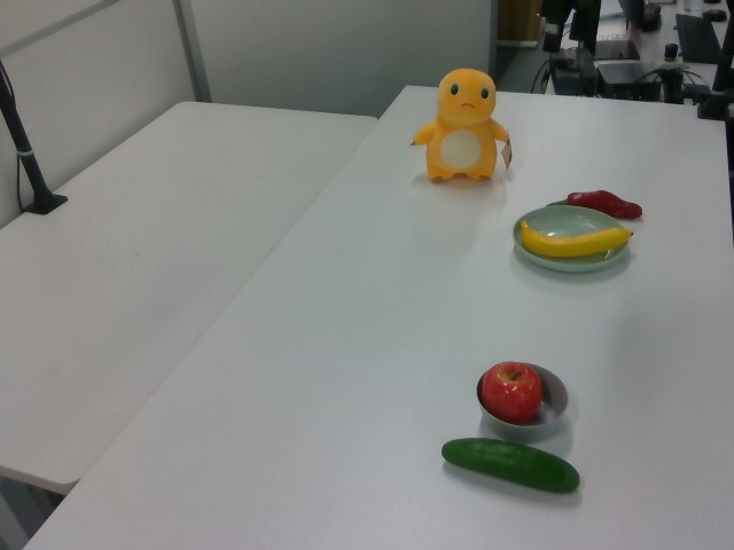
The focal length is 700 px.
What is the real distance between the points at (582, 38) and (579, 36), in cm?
0.5
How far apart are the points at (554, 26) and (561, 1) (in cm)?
3.8
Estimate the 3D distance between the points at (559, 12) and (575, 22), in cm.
12.2
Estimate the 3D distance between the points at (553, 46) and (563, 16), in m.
0.04
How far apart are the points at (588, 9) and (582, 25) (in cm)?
2.3
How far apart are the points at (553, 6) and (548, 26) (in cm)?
2.6
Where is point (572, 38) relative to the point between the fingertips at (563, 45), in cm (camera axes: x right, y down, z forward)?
2.2, -2.0, 3.2
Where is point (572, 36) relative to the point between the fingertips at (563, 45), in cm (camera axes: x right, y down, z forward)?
2.2, -2.3, 3.1
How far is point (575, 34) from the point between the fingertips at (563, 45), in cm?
4.4
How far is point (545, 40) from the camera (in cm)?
91.9
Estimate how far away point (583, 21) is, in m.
0.98
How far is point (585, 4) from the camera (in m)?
0.97
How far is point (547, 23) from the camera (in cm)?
90.7
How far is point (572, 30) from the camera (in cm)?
99.1
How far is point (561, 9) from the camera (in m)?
0.88
